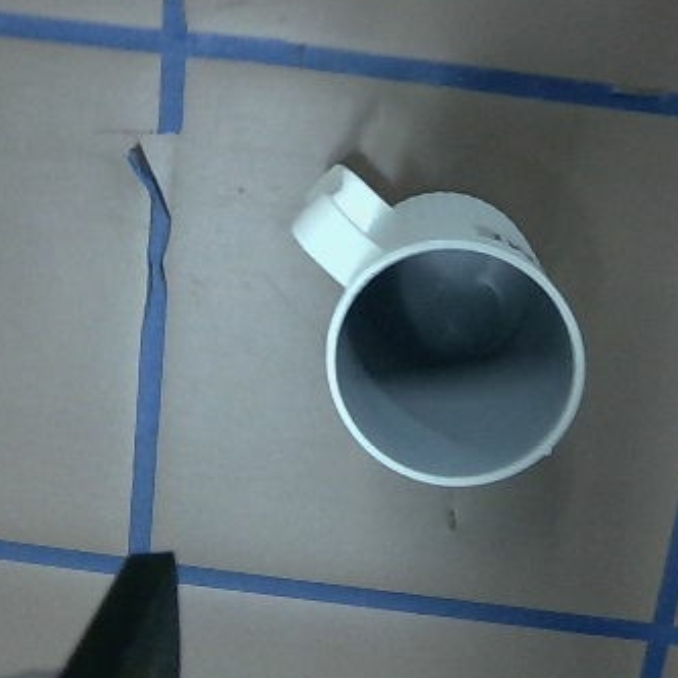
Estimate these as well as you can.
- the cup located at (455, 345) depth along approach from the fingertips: 24 cm
